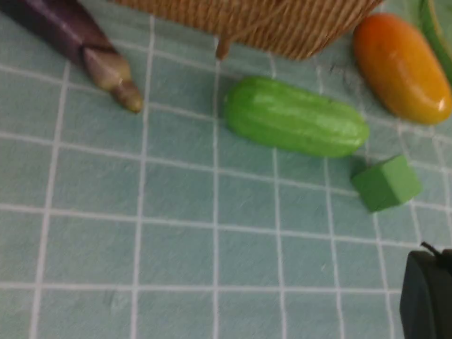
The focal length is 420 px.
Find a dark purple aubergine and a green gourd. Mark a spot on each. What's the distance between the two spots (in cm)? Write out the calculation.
Dark purple aubergine: pixel (55, 19), depth ≈ 23.8 cm
Green gourd: pixel (290, 119), depth ≈ 29.7 cm
Offset across the image ≈ 14.2 cm
Depth offset = 29.7 - 23.8 = 5.9 cm
Straight-line distance = sqrt(offset across the image^2 + depth offset^2) = sqrt(14.2^2 + 5.9^2) = 15.4 cm
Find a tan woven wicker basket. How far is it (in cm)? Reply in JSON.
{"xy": [238, 20], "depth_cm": 31.5}
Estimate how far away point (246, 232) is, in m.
0.302
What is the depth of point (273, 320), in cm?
28.9
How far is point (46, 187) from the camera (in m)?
0.240
